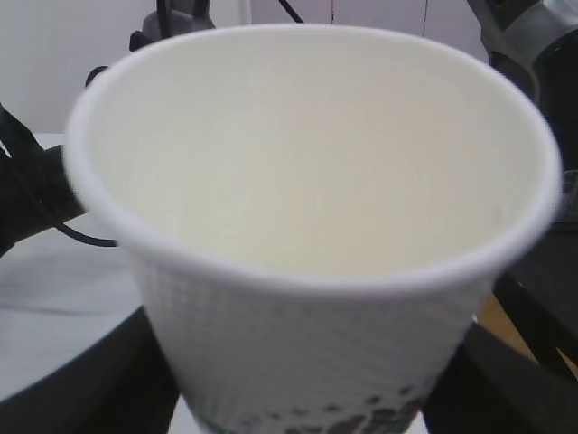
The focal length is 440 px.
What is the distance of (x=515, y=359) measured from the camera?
0.076 m

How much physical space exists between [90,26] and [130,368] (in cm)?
68.8

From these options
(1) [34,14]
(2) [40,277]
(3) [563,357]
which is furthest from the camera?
(1) [34,14]

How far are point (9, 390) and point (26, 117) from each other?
0.486 m

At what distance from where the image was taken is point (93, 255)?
1.334ft

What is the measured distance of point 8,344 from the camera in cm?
32.1

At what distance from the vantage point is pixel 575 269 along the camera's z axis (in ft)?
1.144

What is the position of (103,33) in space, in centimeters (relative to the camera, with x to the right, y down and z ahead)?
(-27.3, -24.7, 65.8)

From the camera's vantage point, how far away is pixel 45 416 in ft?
0.206

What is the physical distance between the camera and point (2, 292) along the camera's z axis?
366 millimetres

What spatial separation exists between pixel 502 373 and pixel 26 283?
39.8 centimetres

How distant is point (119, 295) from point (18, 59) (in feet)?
1.466

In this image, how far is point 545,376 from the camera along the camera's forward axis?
72 mm

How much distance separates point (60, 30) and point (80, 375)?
0.687 metres

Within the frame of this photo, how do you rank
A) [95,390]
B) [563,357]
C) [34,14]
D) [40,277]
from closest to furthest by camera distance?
[95,390] < [563,357] < [40,277] < [34,14]

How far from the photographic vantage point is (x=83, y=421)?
6.2 centimetres

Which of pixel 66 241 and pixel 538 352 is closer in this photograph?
pixel 538 352

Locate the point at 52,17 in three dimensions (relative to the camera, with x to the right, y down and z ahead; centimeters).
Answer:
(-32.7, -25.5, 62.1)

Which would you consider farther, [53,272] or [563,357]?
[53,272]

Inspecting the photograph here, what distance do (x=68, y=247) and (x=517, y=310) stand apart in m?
0.384

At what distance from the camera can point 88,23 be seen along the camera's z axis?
64.4 cm

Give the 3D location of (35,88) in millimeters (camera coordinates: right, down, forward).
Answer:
(-367, -165, 649)

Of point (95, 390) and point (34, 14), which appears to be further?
point (34, 14)
